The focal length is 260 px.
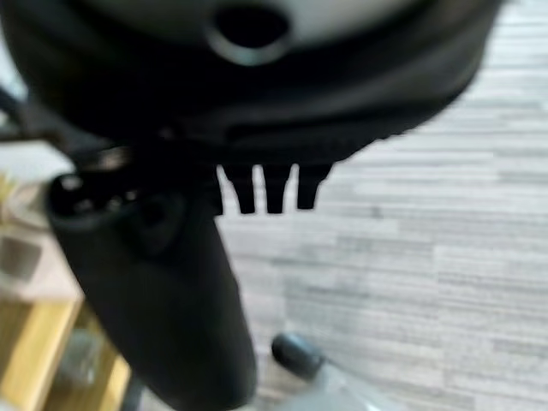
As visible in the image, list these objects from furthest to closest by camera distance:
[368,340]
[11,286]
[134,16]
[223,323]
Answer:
[368,340]
[11,286]
[223,323]
[134,16]

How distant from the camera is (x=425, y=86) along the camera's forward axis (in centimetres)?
4.9

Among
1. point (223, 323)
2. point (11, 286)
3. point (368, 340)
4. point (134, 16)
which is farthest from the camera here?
point (368, 340)

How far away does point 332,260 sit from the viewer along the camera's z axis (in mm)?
577

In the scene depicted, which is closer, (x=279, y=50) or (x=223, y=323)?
(x=279, y=50)

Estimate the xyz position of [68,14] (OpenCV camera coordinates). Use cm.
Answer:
(-2.9, -2.8, 3.6)

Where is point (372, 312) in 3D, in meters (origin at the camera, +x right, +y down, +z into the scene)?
(0.196, 0.196, 0.518)

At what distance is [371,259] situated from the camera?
55.8 cm

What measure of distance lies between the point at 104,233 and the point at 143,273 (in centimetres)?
1.1

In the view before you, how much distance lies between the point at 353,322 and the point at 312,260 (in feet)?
0.489

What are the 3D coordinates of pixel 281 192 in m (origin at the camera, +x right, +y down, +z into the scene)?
(0.004, -0.012, 0.140)

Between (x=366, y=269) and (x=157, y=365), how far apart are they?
1.794 feet

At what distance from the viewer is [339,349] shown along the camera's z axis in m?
0.508

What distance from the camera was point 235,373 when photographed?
0.072 meters

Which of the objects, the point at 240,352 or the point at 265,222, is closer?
the point at 240,352

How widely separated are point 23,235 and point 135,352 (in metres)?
0.466

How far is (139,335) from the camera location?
0.058 metres

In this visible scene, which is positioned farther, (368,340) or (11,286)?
(368,340)

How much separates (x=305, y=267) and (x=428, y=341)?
0.265 metres

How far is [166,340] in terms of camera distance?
0.058m

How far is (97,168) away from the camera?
51mm

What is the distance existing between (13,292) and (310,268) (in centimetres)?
50.3

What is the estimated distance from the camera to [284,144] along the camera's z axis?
0.179ft
